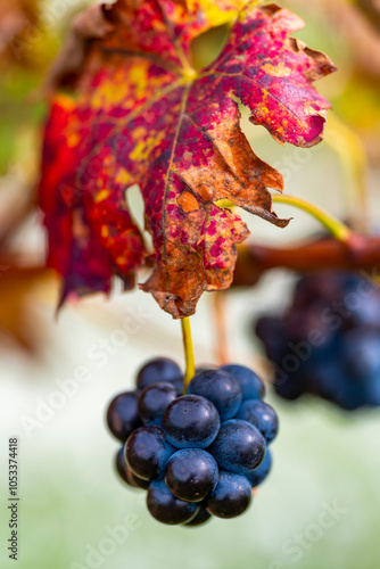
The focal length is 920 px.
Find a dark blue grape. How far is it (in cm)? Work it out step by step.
Pixel: (238, 446)
Endpoints: (228, 421), (248, 472)
Size in pixels = sqrt((248 - 228)^2 + (472 - 421)^2) = 55 px
Real size ≈ 1.4 cm
Distance = focal length * real size / size in pixels = 920 * 1.4 / 55 = 23.4 cm
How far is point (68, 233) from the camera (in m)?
0.29
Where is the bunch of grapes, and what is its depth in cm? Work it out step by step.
Pixel: (193, 440)
Endpoints: (123, 393), (262, 481)
Size in pixels = sqrt((262 - 123)^2 + (481 - 393)^2) = 165 px
Real size ≈ 4.3 cm
Distance = focal length * real size / size in pixels = 920 * 4.3 / 165 = 24.0 cm
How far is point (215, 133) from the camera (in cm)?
23.8
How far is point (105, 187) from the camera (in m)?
0.27
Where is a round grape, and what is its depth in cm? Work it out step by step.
Pixel: (191, 422)
Endpoints: (163, 421), (220, 422)
Size in pixels = sqrt((220 - 163)^2 + (422 - 421)^2) = 57 px
Real size ≈ 1.4 cm
Distance = focal length * real size / size in pixels = 920 * 1.4 / 57 = 22.6 cm
